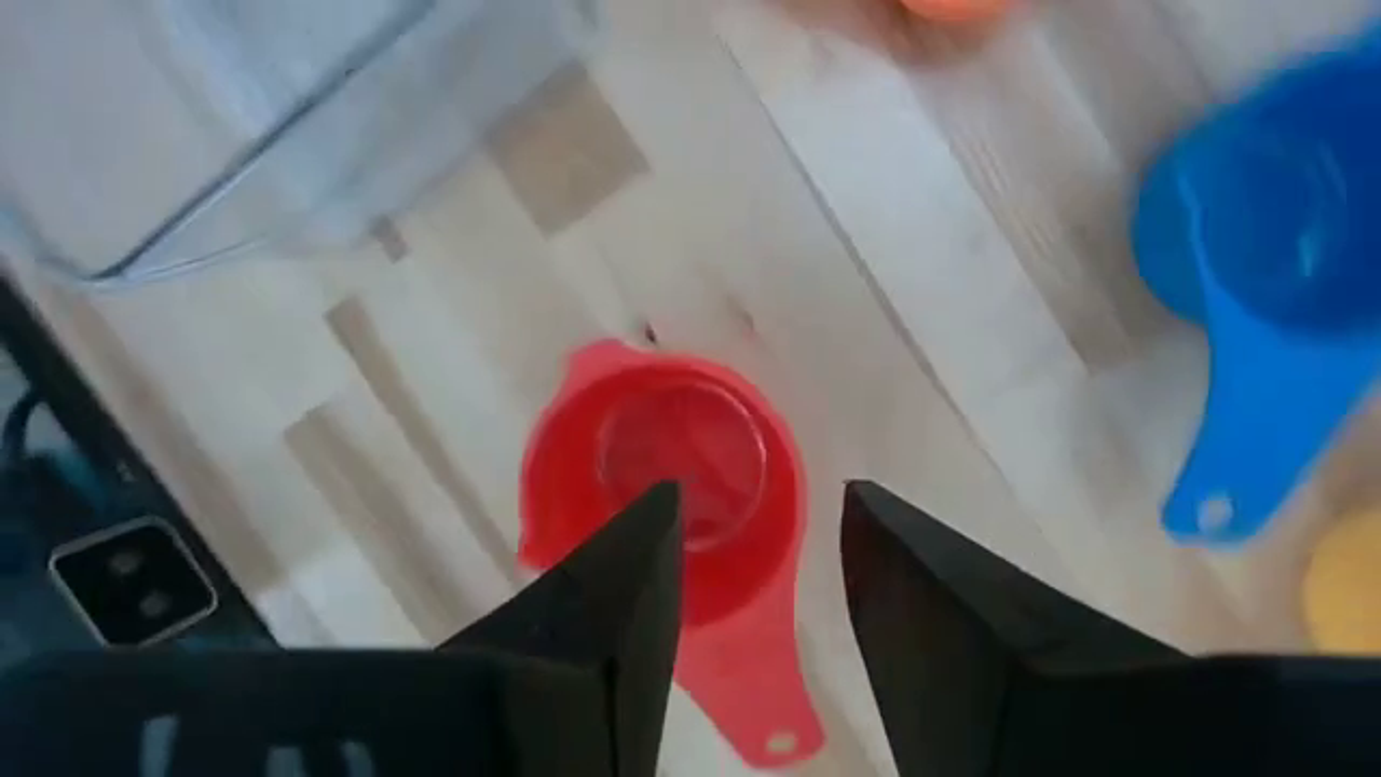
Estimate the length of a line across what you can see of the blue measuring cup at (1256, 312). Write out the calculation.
Real size ≈ 12.4 cm
Edges: (1256, 91), (1256, 532)
Apparent size = 532 - 91 = 441 px
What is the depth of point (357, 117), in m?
0.251
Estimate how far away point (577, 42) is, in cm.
24.1
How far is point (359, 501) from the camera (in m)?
0.271
